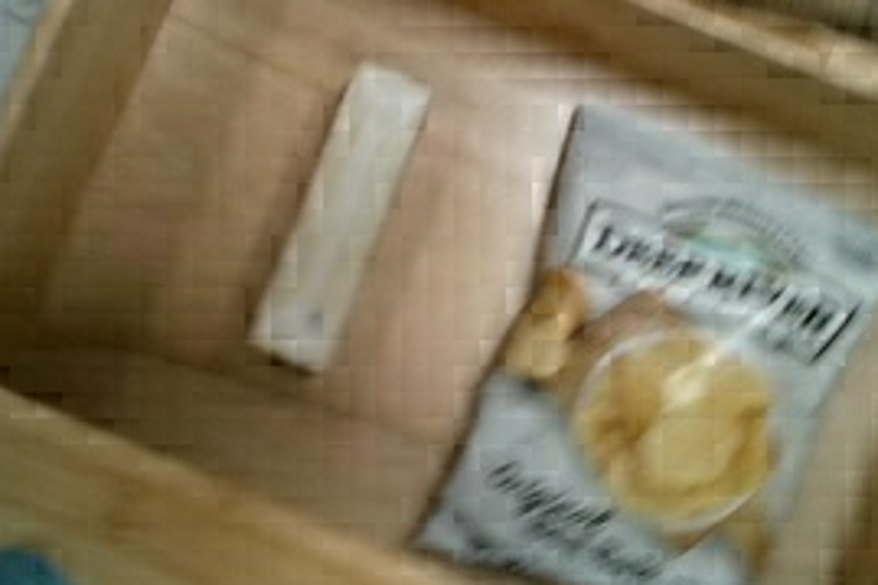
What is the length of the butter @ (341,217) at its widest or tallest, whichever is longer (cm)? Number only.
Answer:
11.7
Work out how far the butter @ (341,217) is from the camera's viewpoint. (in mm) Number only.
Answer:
378
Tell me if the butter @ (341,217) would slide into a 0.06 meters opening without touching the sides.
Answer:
Yes
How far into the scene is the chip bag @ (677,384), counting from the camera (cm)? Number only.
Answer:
36.1
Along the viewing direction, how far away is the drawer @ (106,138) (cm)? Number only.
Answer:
40.9
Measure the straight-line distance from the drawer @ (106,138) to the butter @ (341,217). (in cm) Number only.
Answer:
10.7
